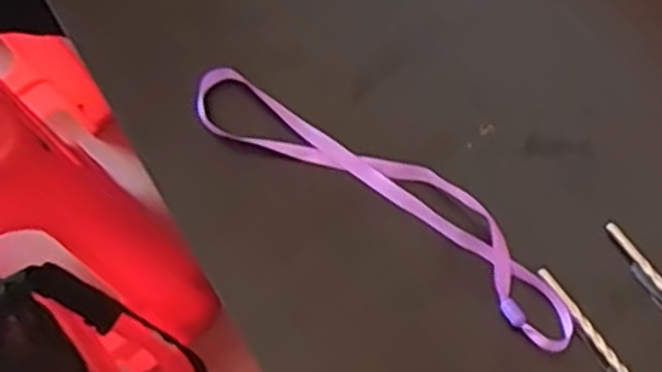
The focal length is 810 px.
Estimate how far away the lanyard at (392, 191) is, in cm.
46.7
